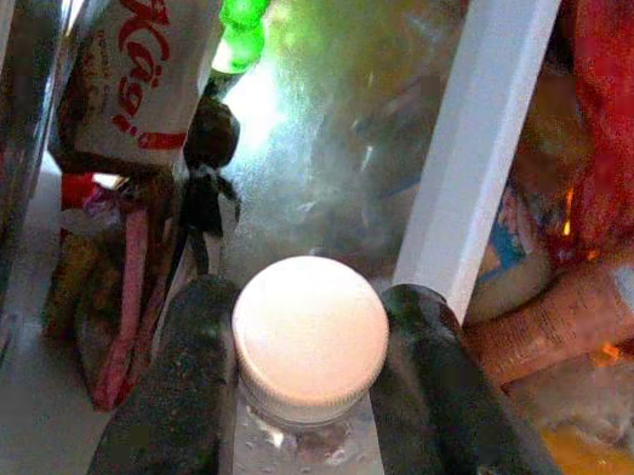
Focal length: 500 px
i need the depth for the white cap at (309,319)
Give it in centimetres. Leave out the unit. 8.5
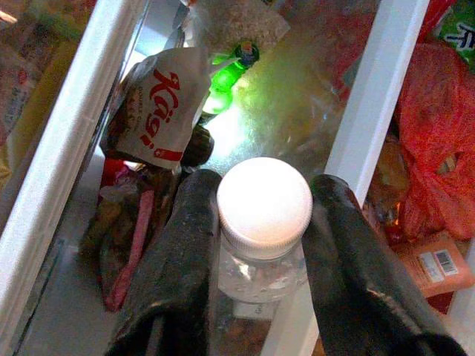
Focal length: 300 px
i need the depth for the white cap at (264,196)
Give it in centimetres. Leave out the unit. 8.5
